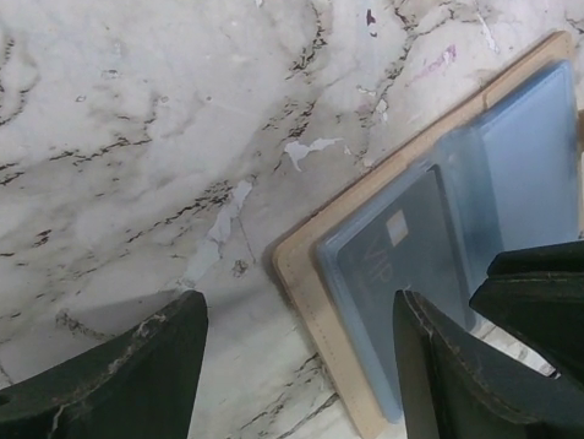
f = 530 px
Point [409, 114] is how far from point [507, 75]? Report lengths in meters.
0.053 m.
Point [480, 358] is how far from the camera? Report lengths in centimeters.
9.2 cm.
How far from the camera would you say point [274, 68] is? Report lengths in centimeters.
14.8 cm.
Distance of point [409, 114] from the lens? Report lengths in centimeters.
18.0 cm.
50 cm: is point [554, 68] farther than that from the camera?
No.
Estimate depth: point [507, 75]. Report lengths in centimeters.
20.3 cm.
